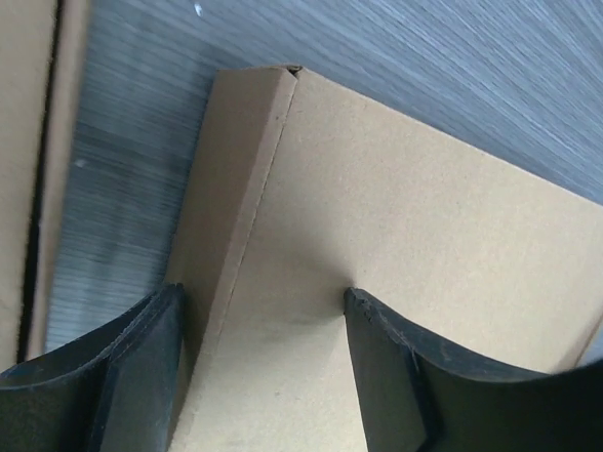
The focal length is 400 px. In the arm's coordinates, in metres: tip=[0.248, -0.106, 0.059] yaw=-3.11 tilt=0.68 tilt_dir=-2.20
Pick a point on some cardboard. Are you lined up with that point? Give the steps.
Cardboard: pixel (321, 192)
Going straight down, the gripper lands at: (266, 297)
Offset right in the picture: about 0.012 m
Offset up in the picture: about 0.042 m
Picture right, in the arm's axes = (cos(yaw), sin(yaw)) = (cos(-3.11), sin(-3.11)) = (-1.000, -0.032)
Picture up, in the arm's axes = (-sin(yaw), cos(yaw)) = (0.032, -1.000)
Move = offset right * picture right + offset up * picture up = 0.012 * (-1.000, -0.032) + 0.042 * (0.032, -1.000) = (-0.011, -0.042) m
New position = tip + move = (0.248, -0.106) + (-0.011, -0.042) = (0.237, -0.148) m
Distance to move = sqrt((-0.011)^2 + (-0.042)^2) = 0.043 m
Lined up (within 0.02 m)? 0.043 >= 0.02, so no
